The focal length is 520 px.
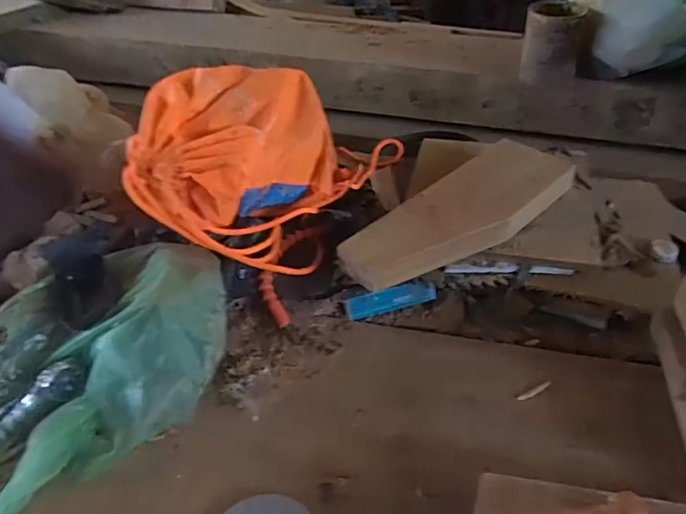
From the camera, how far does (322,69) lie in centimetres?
111.1

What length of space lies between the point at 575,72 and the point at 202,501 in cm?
95.1

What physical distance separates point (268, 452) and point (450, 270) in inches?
11.18

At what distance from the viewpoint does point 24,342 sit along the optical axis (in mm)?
559

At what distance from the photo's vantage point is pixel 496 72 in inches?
40.52

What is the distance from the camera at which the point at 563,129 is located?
3.401 feet

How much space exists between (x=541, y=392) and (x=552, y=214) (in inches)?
9.15

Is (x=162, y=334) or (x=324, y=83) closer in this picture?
(x=162, y=334)

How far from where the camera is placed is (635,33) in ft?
2.72

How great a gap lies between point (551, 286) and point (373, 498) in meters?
0.32

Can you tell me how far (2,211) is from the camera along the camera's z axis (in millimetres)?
744

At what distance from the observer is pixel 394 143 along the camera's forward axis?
2.709ft

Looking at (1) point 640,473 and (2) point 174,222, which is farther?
(2) point 174,222

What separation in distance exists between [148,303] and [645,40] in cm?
85.0

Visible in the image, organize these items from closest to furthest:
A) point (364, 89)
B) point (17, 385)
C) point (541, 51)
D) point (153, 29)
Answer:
point (17, 385) < point (541, 51) < point (364, 89) < point (153, 29)

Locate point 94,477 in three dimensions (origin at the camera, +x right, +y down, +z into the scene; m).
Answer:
(-0.213, 0.192, 0.481)

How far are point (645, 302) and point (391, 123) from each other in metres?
0.71

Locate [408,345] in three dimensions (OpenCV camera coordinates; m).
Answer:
(0.077, 0.102, 0.596)

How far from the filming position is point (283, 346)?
0.61 metres

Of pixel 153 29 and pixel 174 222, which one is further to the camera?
pixel 153 29

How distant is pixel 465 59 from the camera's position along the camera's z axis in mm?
1079

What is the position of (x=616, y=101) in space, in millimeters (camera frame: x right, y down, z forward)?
(541, -308, 978)

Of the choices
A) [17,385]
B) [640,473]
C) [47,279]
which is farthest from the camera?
[47,279]
